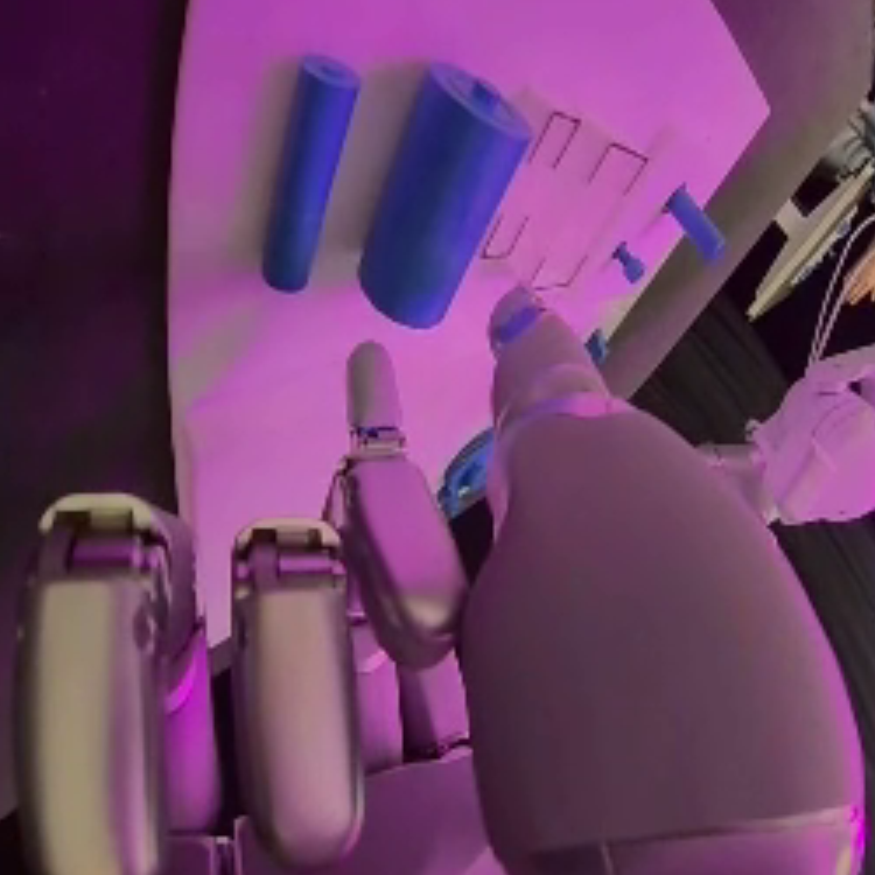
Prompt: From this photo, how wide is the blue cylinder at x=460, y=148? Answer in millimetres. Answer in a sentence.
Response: A gripper closing on the blue cylinder at x=460, y=148 needs an opening of about 31mm.

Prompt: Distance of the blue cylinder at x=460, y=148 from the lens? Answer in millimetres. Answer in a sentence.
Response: The blue cylinder at x=460, y=148 has a depth from the camera of 112mm.

